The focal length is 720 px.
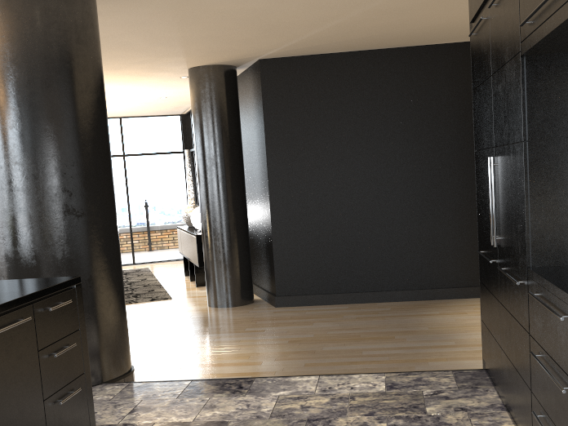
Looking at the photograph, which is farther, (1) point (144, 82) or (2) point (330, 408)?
(1) point (144, 82)

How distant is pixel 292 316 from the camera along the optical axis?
748 centimetres

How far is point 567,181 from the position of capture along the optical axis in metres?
2.77

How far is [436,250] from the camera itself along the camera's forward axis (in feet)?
25.6

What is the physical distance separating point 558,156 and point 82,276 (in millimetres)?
2945

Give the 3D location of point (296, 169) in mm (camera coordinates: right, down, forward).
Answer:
(141, -475, 7950)

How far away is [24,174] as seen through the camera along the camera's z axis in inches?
170

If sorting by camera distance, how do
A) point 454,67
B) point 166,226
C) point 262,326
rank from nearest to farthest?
point 262,326
point 454,67
point 166,226

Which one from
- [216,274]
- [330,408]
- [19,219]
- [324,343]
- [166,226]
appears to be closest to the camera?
[330,408]

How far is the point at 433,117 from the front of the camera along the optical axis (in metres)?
7.73

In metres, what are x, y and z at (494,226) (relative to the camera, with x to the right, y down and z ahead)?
(1.02, 0.07, 3.46)

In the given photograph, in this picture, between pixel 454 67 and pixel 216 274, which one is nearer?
pixel 454 67

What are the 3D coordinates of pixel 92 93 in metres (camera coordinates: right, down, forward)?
(-1.20, -0.75, 4.61)

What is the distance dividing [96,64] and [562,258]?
3.16 m

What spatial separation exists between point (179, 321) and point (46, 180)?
357 cm

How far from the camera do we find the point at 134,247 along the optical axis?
13557 millimetres

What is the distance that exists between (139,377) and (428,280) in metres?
3.61

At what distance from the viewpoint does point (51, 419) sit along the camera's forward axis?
9.47 ft

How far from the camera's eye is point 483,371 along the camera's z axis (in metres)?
4.21

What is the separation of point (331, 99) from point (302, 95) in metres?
0.32

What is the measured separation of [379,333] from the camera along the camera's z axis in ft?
21.0

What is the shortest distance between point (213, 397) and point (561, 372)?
7.42 feet

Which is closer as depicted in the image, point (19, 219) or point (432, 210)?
point (19, 219)
